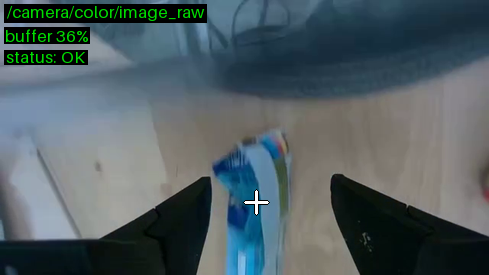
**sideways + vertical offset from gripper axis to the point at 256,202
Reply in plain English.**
Move 0.6 centimeters to the left and 0.9 centimeters down.

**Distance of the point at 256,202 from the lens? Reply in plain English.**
The point at 256,202 sits about 11.1 centimeters away.

